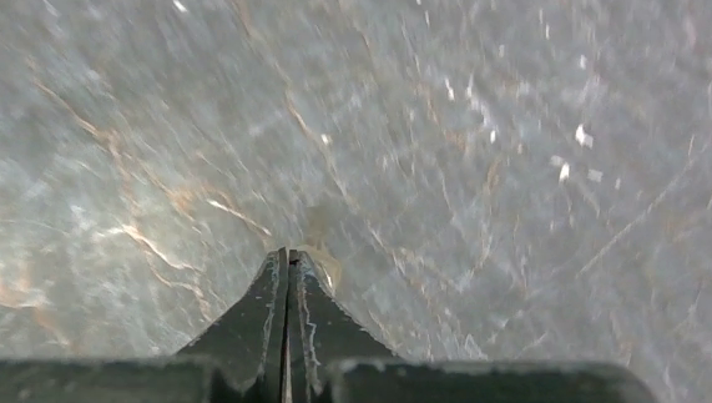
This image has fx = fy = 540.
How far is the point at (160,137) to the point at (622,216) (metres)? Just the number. 0.241
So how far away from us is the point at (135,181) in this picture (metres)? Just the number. 0.245
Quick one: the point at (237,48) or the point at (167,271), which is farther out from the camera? point at (237,48)
